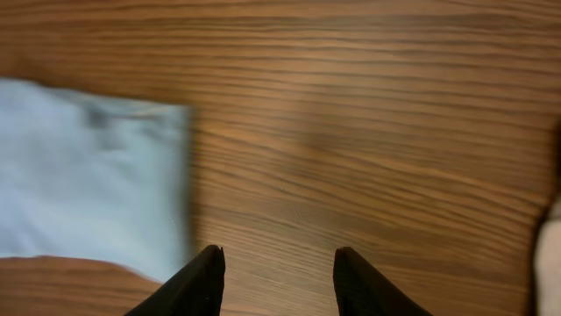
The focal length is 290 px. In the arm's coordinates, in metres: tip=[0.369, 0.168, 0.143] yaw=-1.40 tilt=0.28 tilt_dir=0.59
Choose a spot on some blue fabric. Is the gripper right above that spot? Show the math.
Blue fabric: at (94, 169)
Going straight down, the gripper lands at: (299, 167)
Error right in the picture ≈ -0.194 m
Error up in the picture ≈ -0.009 m
Picture right, in the arm's axes = (cos(yaw), sin(yaw)) = (cos(-1.40), sin(-1.40)) = (0.170, -0.985)
Picture up, in the arm's axes = (-sin(yaw), cos(yaw)) = (0.985, 0.170)
Move = error right * picture right + error up * picture up = -0.194 * (0.170, -0.985) + (-0.009) * (0.985, 0.170) = (-0.042, 0.190) m
Target = tip + move = (0.369, 0.168) + (-0.042, 0.190) = (0.327, 0.358) m
Length of the move = sqrt((-0.042)^2 + 0.190^2) = 0.195 m
Lined up (within 0.02 m)? 0.195 >= 0.02, so no
